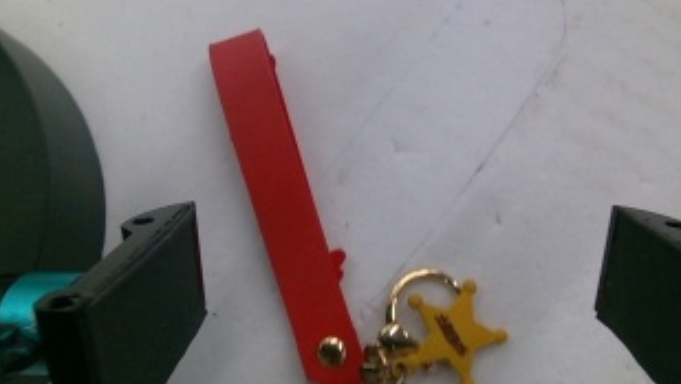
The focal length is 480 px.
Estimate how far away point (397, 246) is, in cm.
14.3
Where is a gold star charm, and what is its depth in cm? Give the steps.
Position in the image: (457, 336)
Opposite edges: (444, 360), (471, 280)
Span in pixels = √((471 - 444)² + (360 - 280)²) = 84 px
True span ≈ 2.3 cm
Depth = focal length × true span / span in pixels = 480 × 2.3 / 84 = 13.1 cm
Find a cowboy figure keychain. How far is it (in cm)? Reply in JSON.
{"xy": [347, 367], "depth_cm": 12.9}
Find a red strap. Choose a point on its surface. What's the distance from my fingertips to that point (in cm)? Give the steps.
Where the fingertips would meet: at (393, 234), depth ≈ 11.4 cm
Red strap: at (305, 268), depth ≈ 13.3 cm
Forward = object depth - fingertip depth = 13.3 - 11.4 = 1.9 cm
Right of the fingertips ≈ -2.3 cm
Down from the fingertips ≈ 1.1 cm
Total distance = √(forward² + right² + down²) = √(1.9² + (-2.3)² + 1.1²) = 3.2 cm
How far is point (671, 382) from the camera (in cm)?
7.8
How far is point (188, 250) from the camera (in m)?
0.091
